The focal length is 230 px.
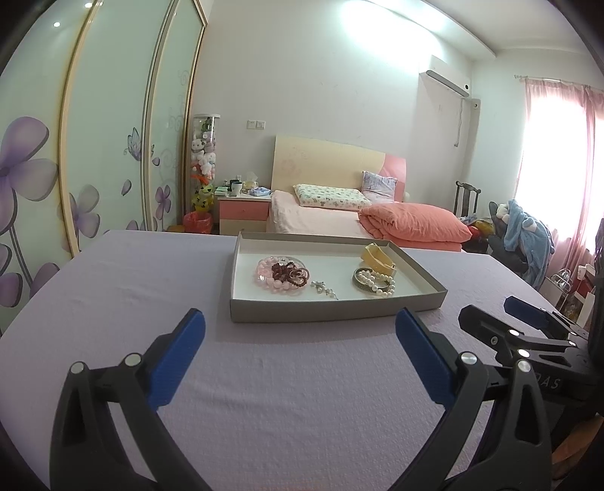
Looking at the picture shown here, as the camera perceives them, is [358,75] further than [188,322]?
Yes

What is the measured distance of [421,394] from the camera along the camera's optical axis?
182 millimetres

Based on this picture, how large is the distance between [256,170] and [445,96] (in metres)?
2.620

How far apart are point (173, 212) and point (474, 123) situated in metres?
3.879

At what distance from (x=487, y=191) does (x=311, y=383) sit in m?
3.171

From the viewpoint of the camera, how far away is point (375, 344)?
9.92 inches

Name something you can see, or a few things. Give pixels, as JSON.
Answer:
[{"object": "pearls", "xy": [378, 281]}]

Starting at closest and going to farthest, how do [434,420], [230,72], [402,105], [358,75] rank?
[434,420], [230,72], [358,75], [402,105]

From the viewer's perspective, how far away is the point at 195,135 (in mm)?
1728

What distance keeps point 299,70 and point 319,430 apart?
8.252ft

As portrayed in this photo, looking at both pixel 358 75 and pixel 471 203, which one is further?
pixel 471 203

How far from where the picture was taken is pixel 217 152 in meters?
2.005

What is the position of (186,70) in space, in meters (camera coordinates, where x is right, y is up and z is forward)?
(-1.014, 1.562, 1.413)

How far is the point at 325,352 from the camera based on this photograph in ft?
0.773

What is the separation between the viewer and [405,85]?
2.006 m

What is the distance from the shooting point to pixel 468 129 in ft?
7.710

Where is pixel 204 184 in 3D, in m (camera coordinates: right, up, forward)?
(-0.891, 0.569, 1.951)

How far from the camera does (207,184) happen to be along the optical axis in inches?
77.16
